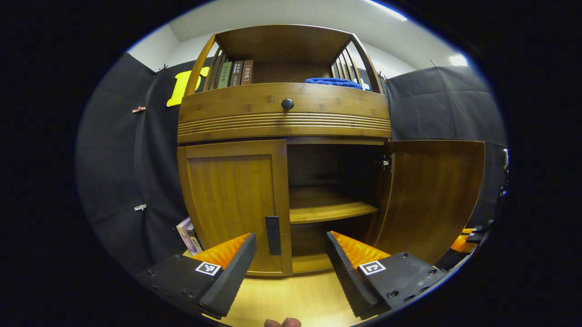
(1) Give me the depth of the surface at (197, 256). (in mm) Leave out the unit.
Solution: 76
(2) what is distance of the hinge at pixel (386, 162) to the camera
(in mm) Leave out the unit.
Solution: 324
(3) What's the depth of the shoe cabinet at pixel (284, 118) in this frame? (in mm) Leave out the unit.
Solution: 302
(4) I'm checking: the surface at (396, 236) further than 200 mm from the camera?
Solution: yes
(5) distance camera the surface at (246, 86)
(in mm) Leave out the unit.
Solution: 286
(6) Report the depth value at the surface at (383, 103). (in mm) Leave out the unit.
Solution: 308
(7) What's the z-distance of the surface at (378, 100) from the camera? (in mm) Leave out the unit.
Solution: 307
